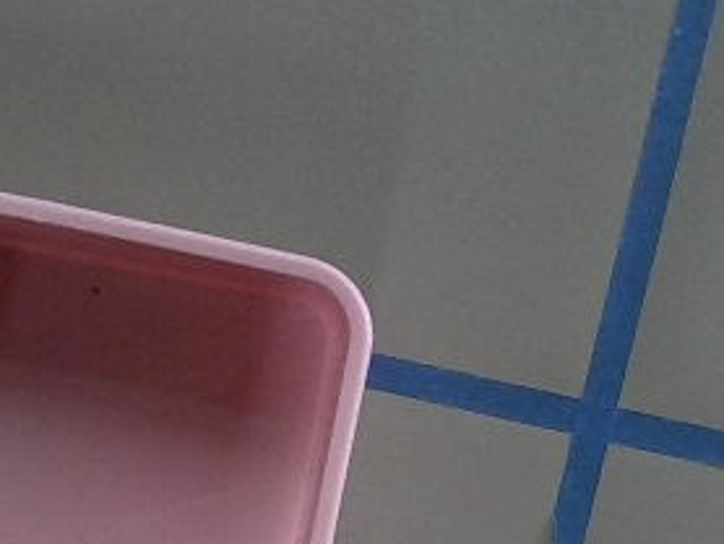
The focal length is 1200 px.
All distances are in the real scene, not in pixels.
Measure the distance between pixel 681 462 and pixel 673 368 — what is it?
0.03 meters

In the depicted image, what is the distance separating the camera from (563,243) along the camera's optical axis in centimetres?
33.5

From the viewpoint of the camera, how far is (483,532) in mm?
334

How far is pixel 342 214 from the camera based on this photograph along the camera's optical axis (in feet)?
1.10

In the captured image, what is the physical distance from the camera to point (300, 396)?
0.33m

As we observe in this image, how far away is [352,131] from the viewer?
1.102 ft

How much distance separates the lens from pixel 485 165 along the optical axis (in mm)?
335

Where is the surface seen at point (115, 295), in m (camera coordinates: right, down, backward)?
(-0.068, 0.007, -0.334)

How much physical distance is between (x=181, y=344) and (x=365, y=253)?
0.06 meters

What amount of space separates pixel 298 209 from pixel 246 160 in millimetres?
20

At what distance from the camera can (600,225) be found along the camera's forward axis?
1.099 feet

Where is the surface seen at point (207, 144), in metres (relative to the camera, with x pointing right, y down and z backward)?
(-0.043, -0.035, -0.336)

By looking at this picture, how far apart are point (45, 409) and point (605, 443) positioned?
157 mm

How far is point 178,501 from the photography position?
33.3 centimetres

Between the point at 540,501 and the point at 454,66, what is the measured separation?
0.12 metres

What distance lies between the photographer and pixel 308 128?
33.6 centimetres

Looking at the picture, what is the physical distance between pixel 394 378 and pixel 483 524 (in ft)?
0.16

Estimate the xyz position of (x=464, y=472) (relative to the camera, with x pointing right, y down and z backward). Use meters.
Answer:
(0.029, 0.056, -0.334)
